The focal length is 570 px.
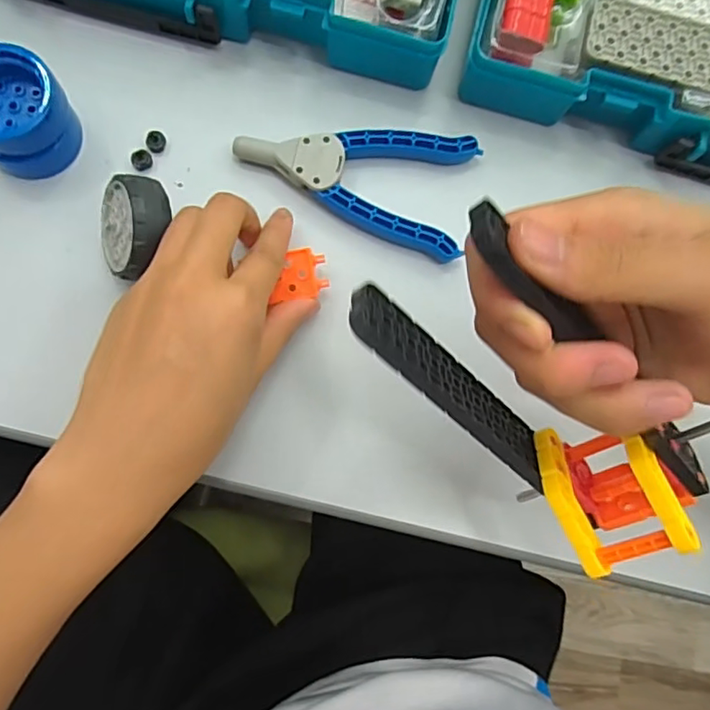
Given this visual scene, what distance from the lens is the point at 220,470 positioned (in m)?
0.293

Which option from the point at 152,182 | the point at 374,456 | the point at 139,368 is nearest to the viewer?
the point at 139,368

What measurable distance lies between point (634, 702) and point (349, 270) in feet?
3.145

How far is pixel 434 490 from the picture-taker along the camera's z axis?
0.986 ft

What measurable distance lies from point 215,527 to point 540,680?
0.319 metres

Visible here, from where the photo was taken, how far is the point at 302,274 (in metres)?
0.296

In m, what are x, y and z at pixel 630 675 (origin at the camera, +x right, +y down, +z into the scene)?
(0.438, 0.510, 0.910)

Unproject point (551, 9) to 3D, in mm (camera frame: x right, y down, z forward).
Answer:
(104, -184, 304)

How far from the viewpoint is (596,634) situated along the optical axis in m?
0.924

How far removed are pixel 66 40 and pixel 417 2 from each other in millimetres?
193

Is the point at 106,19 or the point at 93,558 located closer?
the point at 93,558

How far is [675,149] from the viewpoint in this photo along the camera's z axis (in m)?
0.316

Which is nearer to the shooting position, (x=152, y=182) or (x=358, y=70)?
(x=152, y=182)

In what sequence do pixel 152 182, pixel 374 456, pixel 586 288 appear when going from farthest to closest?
pixel 374 456, pixel 152 182, pixel 586 288

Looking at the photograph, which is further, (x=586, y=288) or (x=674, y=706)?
(x=674, y=706)

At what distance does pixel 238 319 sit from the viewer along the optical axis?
22.9 centimetres

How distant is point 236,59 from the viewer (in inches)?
12.86

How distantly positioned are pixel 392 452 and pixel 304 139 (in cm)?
17.3

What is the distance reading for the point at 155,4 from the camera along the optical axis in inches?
12.03

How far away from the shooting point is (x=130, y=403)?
8.67 inches

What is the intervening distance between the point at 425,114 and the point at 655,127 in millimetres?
127

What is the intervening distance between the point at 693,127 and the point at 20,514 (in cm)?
37.1

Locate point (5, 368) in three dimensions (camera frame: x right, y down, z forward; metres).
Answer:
(-0.185, 0.007, 0.303)
